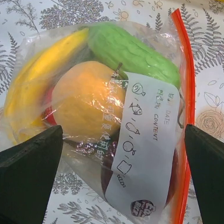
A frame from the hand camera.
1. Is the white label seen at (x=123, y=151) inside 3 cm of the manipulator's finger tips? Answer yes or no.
No
